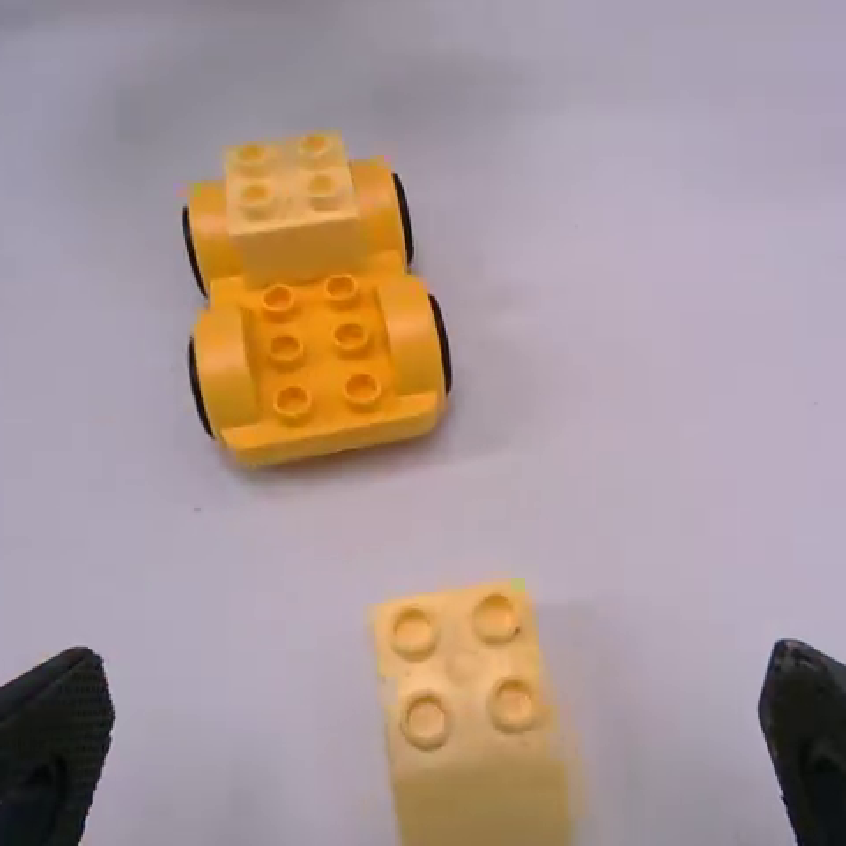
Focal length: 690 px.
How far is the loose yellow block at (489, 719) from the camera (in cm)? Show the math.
Actual size ≈ 3.0 cm
Edges: (384, 736), (558, 709)
Apparent size = √((558 - 384)² + (736 - 709)²) = 176 px
Depth = focal length × actual size / apparent size = 690 × 3.0 / 176 = 11.8 cm
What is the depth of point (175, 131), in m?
0.249
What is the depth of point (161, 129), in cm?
24.9
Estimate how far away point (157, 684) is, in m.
0.147
